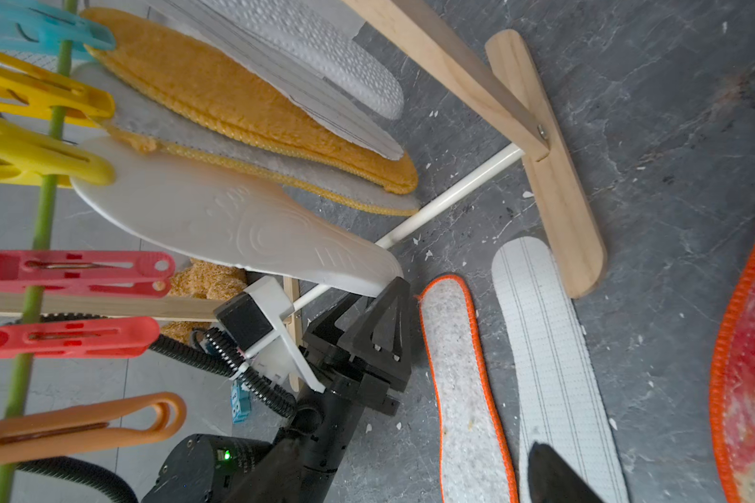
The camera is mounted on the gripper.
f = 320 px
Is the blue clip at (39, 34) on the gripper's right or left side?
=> left
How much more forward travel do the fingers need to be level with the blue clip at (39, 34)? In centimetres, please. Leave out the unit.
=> 11.8
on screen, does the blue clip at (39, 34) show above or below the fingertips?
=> above
